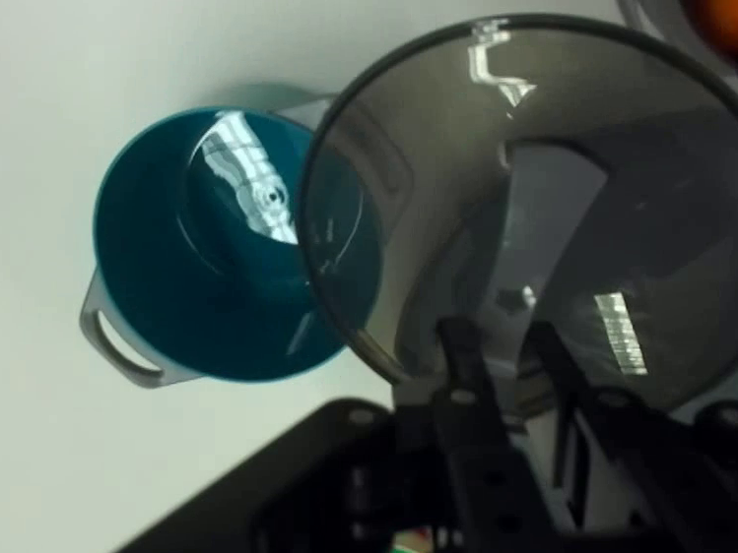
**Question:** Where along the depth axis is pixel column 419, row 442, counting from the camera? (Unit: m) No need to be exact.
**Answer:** approx. 0.12 m

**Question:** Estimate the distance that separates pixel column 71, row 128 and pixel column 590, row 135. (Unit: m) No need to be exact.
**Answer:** approx. 0.27 m

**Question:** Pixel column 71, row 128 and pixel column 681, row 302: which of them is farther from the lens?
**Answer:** pixel column 71, row 128

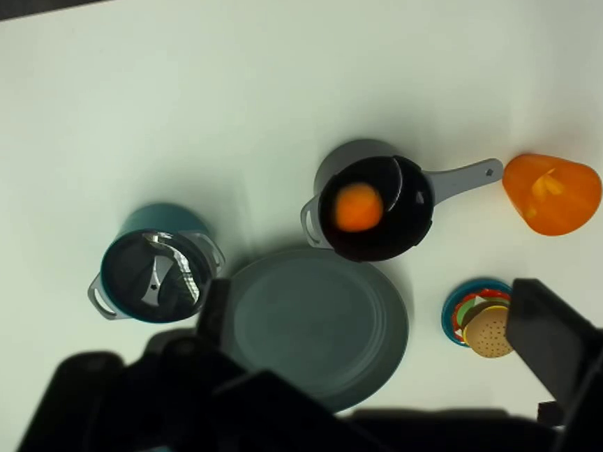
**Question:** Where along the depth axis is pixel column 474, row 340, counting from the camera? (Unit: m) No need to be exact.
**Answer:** approx. 0.61 m

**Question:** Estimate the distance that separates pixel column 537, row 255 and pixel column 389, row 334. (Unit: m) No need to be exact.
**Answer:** approx. 0.20 m

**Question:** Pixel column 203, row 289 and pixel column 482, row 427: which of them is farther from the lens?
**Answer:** pixel column 203, row 289

